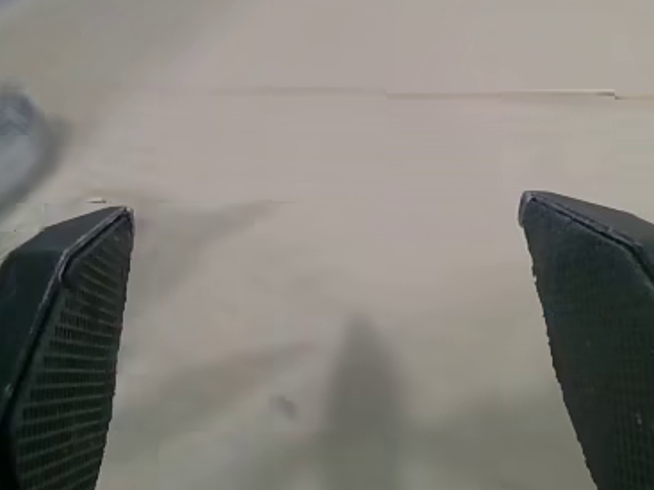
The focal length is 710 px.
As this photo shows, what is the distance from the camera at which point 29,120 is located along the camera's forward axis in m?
0.367

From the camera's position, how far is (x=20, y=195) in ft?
1.176

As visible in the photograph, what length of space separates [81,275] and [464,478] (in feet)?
0.382

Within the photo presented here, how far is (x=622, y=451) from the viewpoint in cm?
7.9

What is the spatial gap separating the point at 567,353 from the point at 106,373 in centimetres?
5.8

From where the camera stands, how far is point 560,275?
9.5 centimetres

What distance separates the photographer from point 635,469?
77mm

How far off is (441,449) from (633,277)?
0.351ft

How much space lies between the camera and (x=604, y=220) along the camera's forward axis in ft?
0.286

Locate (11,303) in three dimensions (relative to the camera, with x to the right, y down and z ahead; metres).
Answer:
(-0.032, 0.006, 0.069)

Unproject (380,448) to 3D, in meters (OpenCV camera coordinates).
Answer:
(0.013, 0.049, 0.180)

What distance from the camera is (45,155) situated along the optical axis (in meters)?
0.380

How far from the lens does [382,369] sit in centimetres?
19.8

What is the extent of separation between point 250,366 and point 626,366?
150 millimetres

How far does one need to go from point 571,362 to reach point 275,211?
7.37 inches

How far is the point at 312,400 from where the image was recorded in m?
0.199

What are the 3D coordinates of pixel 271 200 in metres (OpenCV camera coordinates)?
(-0.022, -0.018, 0.277)
